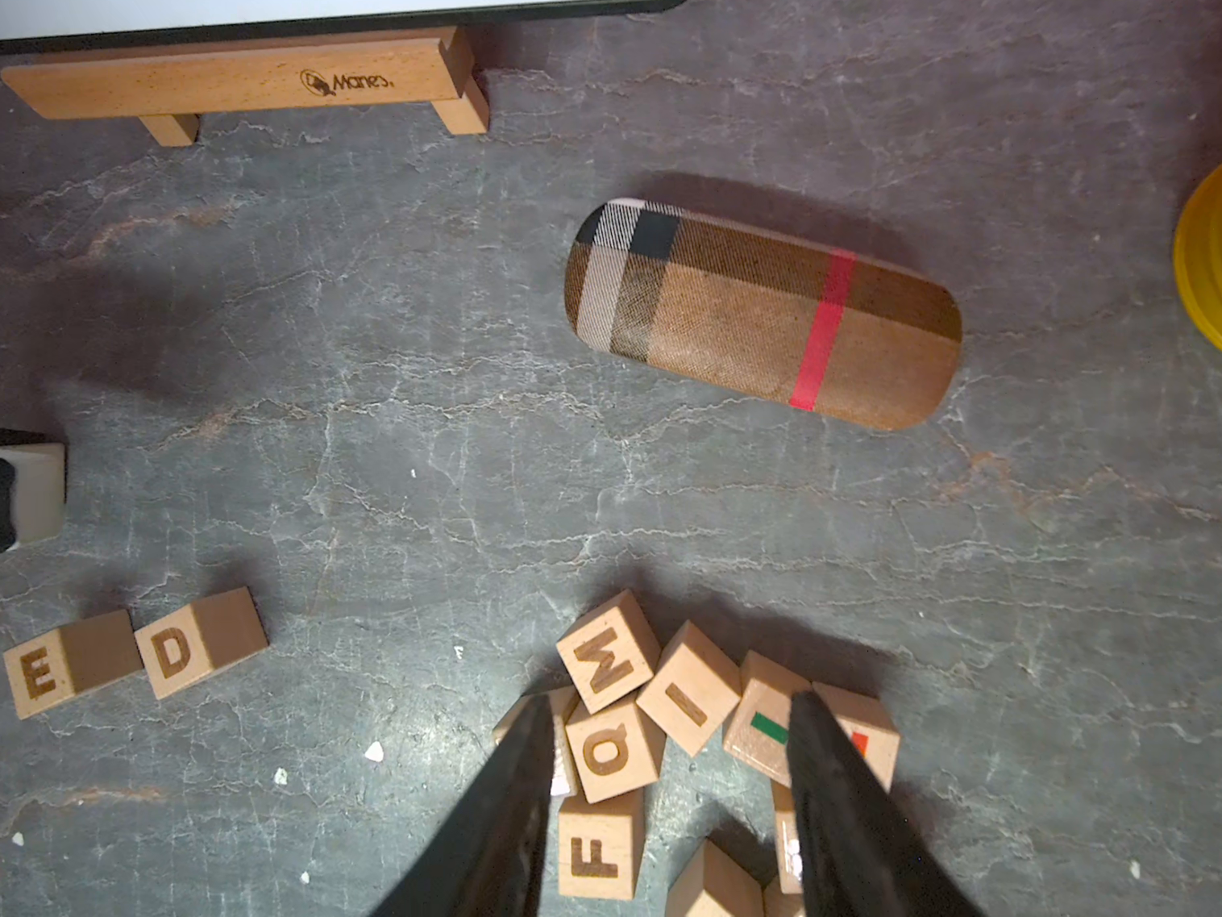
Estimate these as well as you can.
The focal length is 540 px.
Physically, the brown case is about 15.8 centimeters in length.
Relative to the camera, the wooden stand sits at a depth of 22.3 centimeters.
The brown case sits 21.0 centimeters from the camera.
